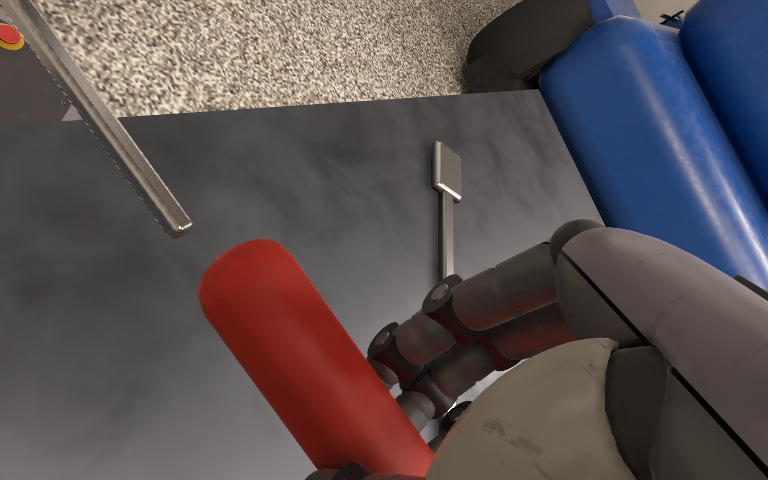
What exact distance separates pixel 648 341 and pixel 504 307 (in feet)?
0.176

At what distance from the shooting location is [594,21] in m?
2.345

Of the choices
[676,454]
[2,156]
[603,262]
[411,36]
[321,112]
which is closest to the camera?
[676,454]

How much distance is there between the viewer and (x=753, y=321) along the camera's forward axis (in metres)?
0.071

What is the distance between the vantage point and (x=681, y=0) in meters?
5.331

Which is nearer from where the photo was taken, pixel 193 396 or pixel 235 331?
pixel 235 331

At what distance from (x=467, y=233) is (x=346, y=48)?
168.7 centimetres

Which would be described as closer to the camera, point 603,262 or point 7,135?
point 603,262

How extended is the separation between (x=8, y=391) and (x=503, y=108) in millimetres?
582

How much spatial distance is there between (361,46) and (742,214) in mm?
1572

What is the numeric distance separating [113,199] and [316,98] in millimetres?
1595

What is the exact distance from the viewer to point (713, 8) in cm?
236.5

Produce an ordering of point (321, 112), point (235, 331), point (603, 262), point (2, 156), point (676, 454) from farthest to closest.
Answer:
point (321, 112), point (2, 156), point (235, 331), point (603, 262), point (676, 454)

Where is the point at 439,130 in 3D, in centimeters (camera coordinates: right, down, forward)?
(5.4, -10.6, 55.2)

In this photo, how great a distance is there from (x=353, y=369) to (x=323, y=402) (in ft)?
0.035

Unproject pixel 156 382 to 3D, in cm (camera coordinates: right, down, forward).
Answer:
(-10.7, 6.7, 27.0)

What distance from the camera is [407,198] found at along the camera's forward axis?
472 mm

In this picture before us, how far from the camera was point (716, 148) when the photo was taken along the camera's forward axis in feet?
7.324

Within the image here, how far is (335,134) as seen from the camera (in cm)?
43.5

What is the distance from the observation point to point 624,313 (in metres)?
0.085

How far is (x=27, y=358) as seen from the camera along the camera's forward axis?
0.774ft

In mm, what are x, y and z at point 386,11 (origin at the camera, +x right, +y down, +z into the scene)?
(10, -943, 2361)

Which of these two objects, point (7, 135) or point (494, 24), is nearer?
point (7, 135)
